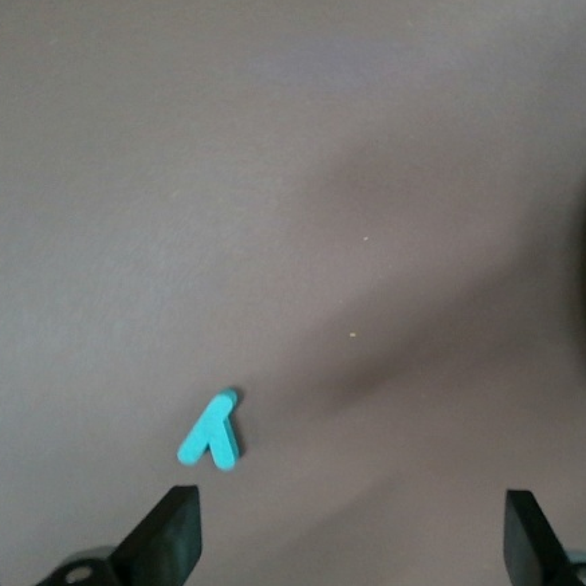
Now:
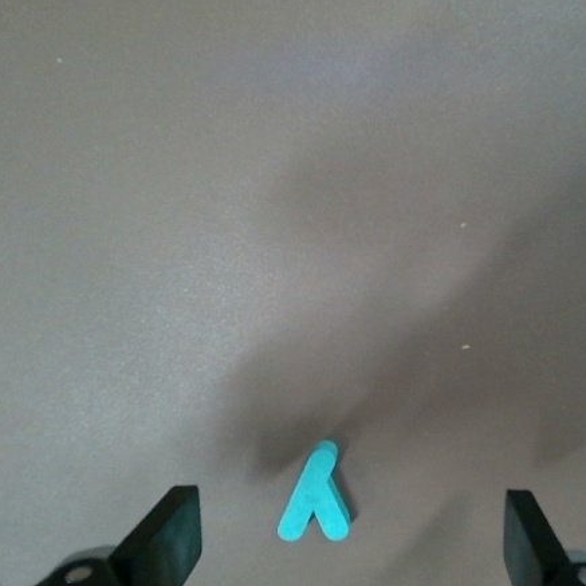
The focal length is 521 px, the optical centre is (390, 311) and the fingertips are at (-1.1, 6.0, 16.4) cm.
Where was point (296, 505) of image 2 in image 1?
[195, 436]
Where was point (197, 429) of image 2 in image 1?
[123, 364]
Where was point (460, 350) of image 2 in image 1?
[348, 337]
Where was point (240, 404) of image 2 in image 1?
[164, 348]
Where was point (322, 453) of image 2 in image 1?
[223, 398]
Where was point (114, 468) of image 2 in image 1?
[49, 384]
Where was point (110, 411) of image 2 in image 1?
[54, 335]
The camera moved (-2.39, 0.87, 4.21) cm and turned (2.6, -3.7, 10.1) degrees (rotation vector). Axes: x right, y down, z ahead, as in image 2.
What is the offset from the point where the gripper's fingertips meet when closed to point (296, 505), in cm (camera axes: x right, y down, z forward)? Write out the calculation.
In image 1: (195, 436)
Lens distortion: small
Corrected for the turn = (195, 436) rotated by (-2.6, 3.7, -10.1) degrees = (257, 488)
Parallax in x = 257 − 296 = -39 px
Pixels from centre = 257 − 390 = -133 px
Depth = (focal length × move right − pixels from centre × move ahead) / parallax = (521 × (-2.39) − (-133) × 4.21) / (-39) = (-1245.19 − (-559.93)) / (-39) = -685.26 / (-39) = 17.6 cm
Right of the camera = (x − centre x) × depth / focal length = (296 − 390) × 17.6 / 521 = -3.2 cm
Down from the camera = (y − centre y) × depth / focal length = (505 − 311) × 17.6 / 521 = 6.6 cm
Offset = (right, down, depth) − fingertips = (-3.2, 6.6, 17.6) − (-1.1, 6.0, 16.4) = (-2.1, 0.6, 1.2) cm
Between the fingers? maybe
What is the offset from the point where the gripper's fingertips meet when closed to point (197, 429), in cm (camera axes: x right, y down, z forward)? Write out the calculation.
In image 1: (123, 364)
Lens distortion: small
Corrected for the turn = (123, 364) rotated by (-2.6, 3.7, -10.1) degrees = (177, 428)
Parallax in x = 177 − 197 = -20 px
Pixels from centre = 177 − 390 = -213 px
Depth = (focal length × move right − pixels from centre × move ahead) / parallax = (521 × (-2.39) − (-213) × 4.21) / (-20) = (-1245.19 − (-896.73)) / (-20) = -348.46 / (-20) = 17.4 cm
Right of the camera = (x − centre x) × depth / focal length = (197 − 390) × 17.4 / 521 = -6.4 cm
Down from the camera = (y − centre y) × depth / focal length = (429 − 311) × 17.4 / 521 = 3.9 cm
Offset = (right, down, depth) − fingertips = (-6.4, 3.9, 17.4) − (-1.1, 6.0, 16.4) = (-5.3, -2.1, 1.0) cm
Between the fingers? no
